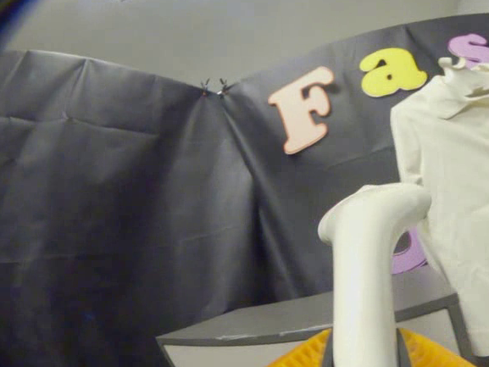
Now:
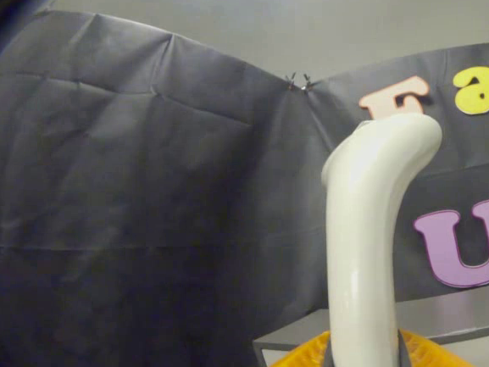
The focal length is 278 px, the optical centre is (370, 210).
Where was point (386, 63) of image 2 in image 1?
[299, 58]
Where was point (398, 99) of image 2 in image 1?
[304, 91]
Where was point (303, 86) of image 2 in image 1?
[219, 90]
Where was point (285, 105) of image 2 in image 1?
[198, 111]
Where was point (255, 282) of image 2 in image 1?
[168, 285]
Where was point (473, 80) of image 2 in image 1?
[380, 63]
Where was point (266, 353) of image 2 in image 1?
[168, 349]
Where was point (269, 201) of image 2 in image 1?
[177, 206]
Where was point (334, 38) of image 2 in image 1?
[262, 39]
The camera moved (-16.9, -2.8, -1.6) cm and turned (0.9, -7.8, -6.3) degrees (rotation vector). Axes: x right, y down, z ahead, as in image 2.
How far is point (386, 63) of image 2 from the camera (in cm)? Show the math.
Same point in image 1: (299, 58)
Lens distortion: too large to triangulate
Depth by eye ~ 105.4 cm
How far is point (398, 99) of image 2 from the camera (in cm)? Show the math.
Same point in image 1: (304, 91)
Lens distortion: too large to triangulate
Depth by eye ~ 97.1 cm
